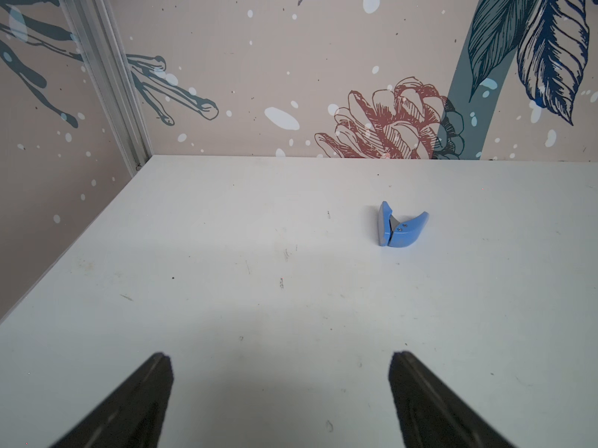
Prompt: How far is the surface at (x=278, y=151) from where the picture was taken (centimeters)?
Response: 47.8 cm

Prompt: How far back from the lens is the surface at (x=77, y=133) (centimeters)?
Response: 33.8 cm

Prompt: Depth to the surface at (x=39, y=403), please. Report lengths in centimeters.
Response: 16.2 cm

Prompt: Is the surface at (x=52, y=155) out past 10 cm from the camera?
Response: yes

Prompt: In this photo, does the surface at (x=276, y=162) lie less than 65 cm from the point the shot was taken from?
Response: yes

